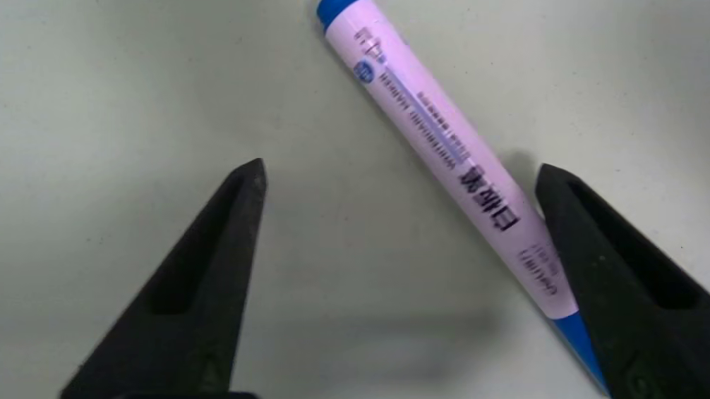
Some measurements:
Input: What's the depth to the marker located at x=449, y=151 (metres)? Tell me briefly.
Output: The marker located at x=449, y=151 is at a depth of 0.123m.
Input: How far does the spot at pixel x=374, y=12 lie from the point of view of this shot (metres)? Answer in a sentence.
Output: The camera sees the spot at pixel x=374, y=12 at a depth of 0.123m.
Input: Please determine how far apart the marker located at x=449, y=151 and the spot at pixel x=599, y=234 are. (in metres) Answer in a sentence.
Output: The spot at pixel x=599, y=234 lies at a distance from the marker located at x=449, y=151 of about 0.044m.
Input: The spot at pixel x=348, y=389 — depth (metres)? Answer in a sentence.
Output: From the look of it, the spot at pixel x=348, y=389 is 0.139m from the camera.
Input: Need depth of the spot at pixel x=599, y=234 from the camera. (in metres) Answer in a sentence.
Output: Relative to the camera, the spot at pixel x=599, y=234 sits at a depth of 0.092m.
